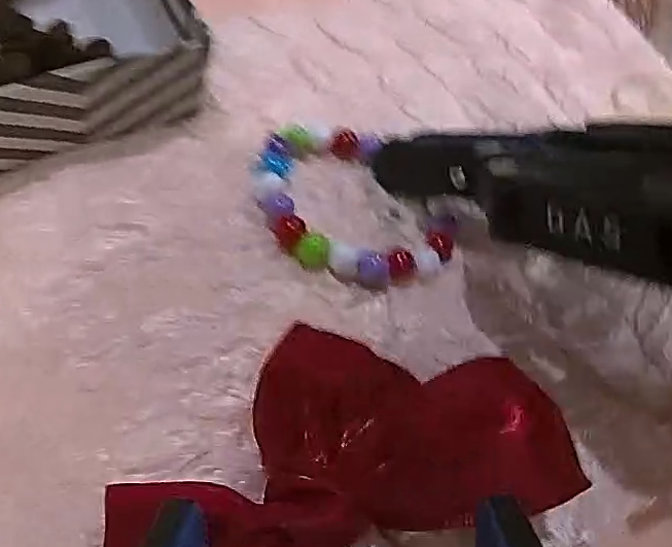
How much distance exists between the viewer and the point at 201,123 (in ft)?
0.708

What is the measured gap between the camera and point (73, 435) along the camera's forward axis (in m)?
0.142

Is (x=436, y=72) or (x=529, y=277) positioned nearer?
(x=529, y=277)

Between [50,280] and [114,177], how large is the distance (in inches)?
1.70

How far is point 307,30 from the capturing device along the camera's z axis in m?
0.262

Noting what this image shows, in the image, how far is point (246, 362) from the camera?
0.541 ft

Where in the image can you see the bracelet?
[325, 247]

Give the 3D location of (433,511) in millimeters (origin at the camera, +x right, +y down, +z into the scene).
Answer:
(22, 53, 135)

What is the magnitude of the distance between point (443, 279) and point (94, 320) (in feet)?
0.345

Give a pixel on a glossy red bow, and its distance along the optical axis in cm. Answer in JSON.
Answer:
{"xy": [345, 458], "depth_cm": 13.8}

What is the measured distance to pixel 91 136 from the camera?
0.642 feet

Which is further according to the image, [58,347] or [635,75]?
[635,75]

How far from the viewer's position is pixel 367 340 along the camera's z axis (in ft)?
0.582

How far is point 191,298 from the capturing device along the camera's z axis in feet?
0.567

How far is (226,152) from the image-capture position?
0.210 meters

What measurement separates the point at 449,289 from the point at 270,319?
58 mm

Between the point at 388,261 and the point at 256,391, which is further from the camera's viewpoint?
the point at 388,261

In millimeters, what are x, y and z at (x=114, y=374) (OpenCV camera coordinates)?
(-57, 25, 154)

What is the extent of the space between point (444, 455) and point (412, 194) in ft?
0.313
